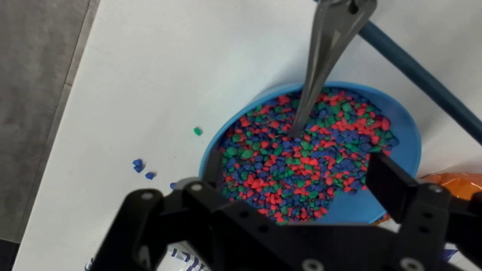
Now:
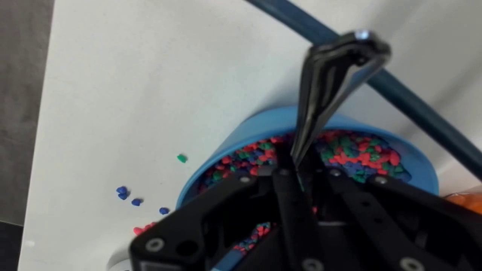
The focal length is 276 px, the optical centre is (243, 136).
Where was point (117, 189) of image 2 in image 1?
[133, 162]
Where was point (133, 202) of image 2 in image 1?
[147, 176]
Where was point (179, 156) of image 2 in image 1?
[195, 129]
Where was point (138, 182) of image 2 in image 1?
[154, 156]
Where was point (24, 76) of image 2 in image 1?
[12, 77]
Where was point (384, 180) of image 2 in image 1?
on the gripper
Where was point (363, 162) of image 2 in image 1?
[359, 130]
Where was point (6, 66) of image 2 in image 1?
out of view
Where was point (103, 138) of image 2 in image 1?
[129, 108]
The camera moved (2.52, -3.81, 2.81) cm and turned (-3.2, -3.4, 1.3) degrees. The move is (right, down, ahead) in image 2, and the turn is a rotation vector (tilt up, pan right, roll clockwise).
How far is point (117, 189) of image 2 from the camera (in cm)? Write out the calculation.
Match in image 1: (133, 162)
Lens distortion: small
Corrected for the turn = (133, 162) rotated by (3.2, 3.4, -1.3) degrees = (152, 148)
Shift in y = 148 − 189 = -41 px
Pixels from centre = 148 − 136 = 12 px
Depth = (focal length × move down − pixels from centre × move ahead) / shift = (276 × (-3.81) − 12 × 2.81) / (-41) = (-1051.56 − 33.72) / (-41) = -1085.28 / (-41) = 26.5 cm
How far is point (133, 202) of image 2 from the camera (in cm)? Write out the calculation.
Match in image 1: (147, 176)
Lens distortion: small
Corrected for the turn = (147, 176) rotated by (3.2, 3.4, -1.3) degrees = (166, 162)
Shift in y = 162 − 202 = -40 px
Pixels from centre = 162 − 136 = 26 px
Depth = (focal length × move down − pixels from centre × move ahead) / shift = (276 × (-3.81) − 26 × 2.81) / (-40) = (-1051.56 − 73.06) / (-40) = -1124.62 / (-40) = 28.1 cm
